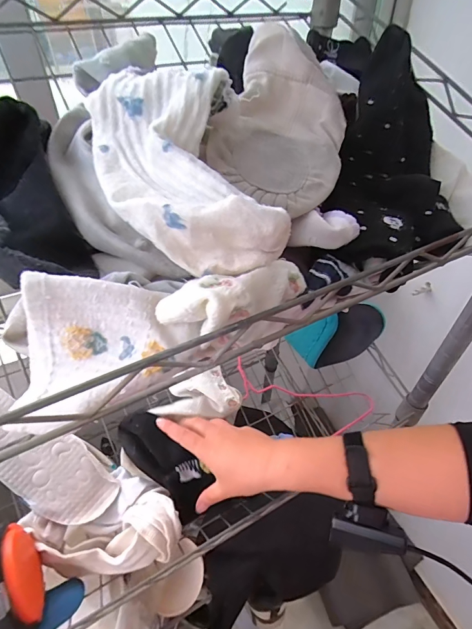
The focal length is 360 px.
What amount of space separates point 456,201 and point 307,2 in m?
0.287

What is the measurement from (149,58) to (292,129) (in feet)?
0.404

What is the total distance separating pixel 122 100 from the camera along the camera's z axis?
0.705ft

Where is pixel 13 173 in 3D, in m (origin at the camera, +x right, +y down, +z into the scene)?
(-0.137, -0.086, 0.224)

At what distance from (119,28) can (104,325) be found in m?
0.317

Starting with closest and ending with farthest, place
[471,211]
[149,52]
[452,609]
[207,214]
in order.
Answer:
[207,214] < [149,52] < [471,211] < [452,609]

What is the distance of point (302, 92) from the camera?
295 millimetres

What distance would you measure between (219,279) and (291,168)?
12.5 centimetres

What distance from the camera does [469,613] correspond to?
103.6cm

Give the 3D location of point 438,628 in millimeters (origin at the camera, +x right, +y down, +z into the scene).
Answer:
(597, 928, 1077)

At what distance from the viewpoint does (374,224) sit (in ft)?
0.897

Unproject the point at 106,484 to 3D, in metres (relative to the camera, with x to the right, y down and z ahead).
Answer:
(-0.161, 0.211, 0.452)

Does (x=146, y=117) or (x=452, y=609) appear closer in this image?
(x=146, y=117)

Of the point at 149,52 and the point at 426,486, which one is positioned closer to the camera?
the point at 149,52

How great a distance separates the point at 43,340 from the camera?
192 millimetres

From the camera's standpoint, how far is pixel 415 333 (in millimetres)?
760

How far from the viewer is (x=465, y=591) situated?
104.6cm

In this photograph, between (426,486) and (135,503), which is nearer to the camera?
(426,486)

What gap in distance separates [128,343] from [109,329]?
0.041 feet

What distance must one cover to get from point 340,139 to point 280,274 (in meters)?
0.152

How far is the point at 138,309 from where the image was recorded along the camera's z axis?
188mm

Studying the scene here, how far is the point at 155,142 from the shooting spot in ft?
0.673

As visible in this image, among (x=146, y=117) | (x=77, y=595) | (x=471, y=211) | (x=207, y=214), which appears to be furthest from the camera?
(x=77, y=595)
